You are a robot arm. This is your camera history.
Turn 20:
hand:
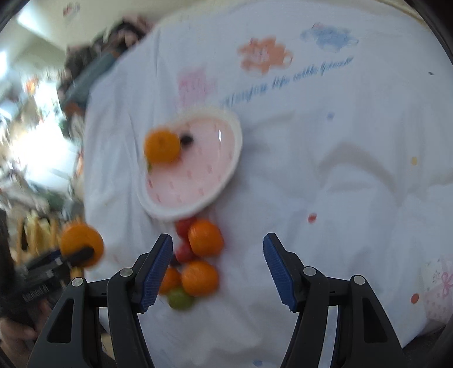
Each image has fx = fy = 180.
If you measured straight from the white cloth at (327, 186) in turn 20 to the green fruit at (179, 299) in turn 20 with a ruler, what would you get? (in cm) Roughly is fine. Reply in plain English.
Straight line: 21 centimetres.
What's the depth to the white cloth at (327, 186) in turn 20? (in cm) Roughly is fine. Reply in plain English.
Somewhere near 18 centimetres.
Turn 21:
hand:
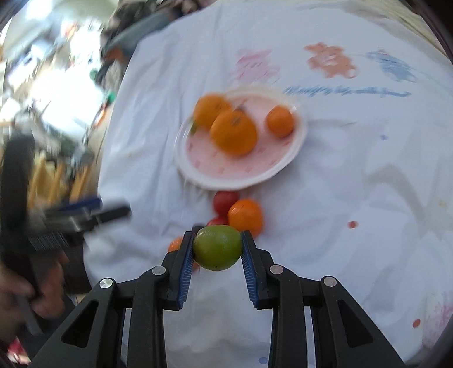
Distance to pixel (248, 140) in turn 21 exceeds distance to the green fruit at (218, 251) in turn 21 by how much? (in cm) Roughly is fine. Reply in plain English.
Estimated 12 centimetres.
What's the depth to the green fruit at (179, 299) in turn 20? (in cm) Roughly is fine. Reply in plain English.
I'd estimate 17 centimetres.
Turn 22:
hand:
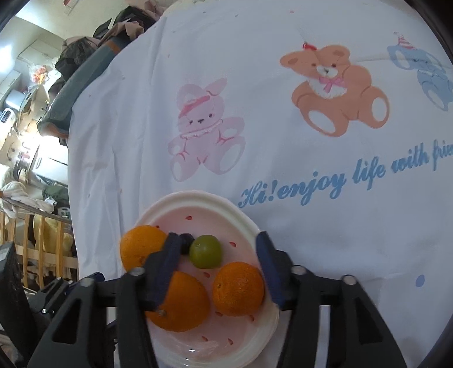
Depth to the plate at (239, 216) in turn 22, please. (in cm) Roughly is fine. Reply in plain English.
I'd estimate 14 centimetres.
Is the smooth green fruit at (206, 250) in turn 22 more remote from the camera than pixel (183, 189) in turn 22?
no
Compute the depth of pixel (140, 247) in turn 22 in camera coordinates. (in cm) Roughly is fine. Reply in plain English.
I'd estimate 15 centimetres.
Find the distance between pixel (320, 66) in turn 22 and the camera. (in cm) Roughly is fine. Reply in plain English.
Pixel (320, 66) in turn 22 sits about 15 centimetres away.
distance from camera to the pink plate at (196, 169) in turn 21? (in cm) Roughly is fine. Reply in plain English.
That's 25 centimetres.
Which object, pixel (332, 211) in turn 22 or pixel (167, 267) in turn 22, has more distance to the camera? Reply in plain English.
Looks like pixel (332, 211) in turn 22.
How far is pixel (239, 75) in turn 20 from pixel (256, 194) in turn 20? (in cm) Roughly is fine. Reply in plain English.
23 centimetres
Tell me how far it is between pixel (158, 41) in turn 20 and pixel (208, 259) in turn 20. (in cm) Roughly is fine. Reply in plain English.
74 centimetres
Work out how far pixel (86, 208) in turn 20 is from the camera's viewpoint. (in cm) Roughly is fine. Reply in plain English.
About 37 centimetres.
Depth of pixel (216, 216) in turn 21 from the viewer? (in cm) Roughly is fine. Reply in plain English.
Pixel (216, 216) in turn 21 sits about 22 centimetres away.
